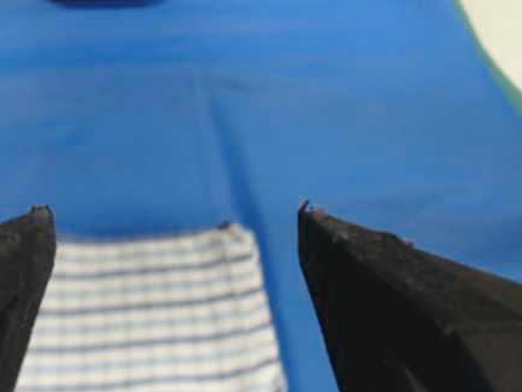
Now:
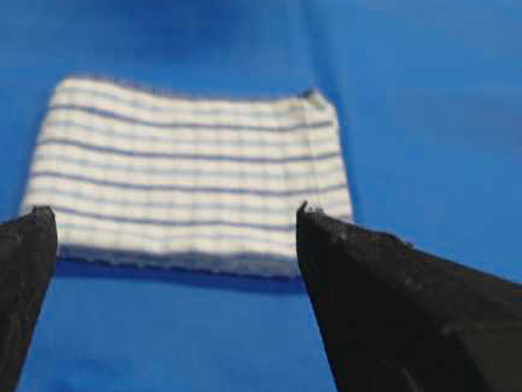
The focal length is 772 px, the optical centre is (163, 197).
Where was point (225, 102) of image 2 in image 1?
[148, 242]
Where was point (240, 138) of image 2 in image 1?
[166, 281]
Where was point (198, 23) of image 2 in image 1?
[116, 151]
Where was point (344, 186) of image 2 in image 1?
[268, 324]
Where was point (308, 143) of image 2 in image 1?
[231, 279]
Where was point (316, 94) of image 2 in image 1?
[234, 224]
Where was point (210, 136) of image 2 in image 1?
[137, 282]
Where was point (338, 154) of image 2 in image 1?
[259, 289]
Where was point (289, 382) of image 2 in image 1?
out of view
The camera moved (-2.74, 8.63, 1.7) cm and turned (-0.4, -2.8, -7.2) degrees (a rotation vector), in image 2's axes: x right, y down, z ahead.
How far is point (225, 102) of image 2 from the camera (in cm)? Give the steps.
Match in image 1: (148, 242)
Lens distortion: small
Without the rotation = (148, 242) rotated by (0.4, 2.8, 7.2) degrees = (180, 237)
Parallax in y = 237 - 102 = 135 px
Pixels from centre = 237 - 197 = 40 px
Depth = (focal length * move down - pixels from centre * move ahead) / parallax = (772 * 8.63 - 40 * 1.7) / 135 = (6662.36 - 68) / 135 = 6594.36 / 135 = 48.8 cm
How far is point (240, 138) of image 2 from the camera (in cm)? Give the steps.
Match in image 1: (166, 281)
Lens distortion: small
Without the rotation = (166, 281) rotated by (0.4, 2.8, 7.2) degrees = (193, 278)
Parallax in y = 278 - 138 = 140 px
Pixels from centre = 278 - 197 = 81 px
Depth = (focal length * move down - pixels from centre * move ahead) / parallax = (772 * 8.63 - 81 * 1.7) / 140 = (6662.36 - 137.7) / 140 = 6524.66 / 140 = 46.6 cm
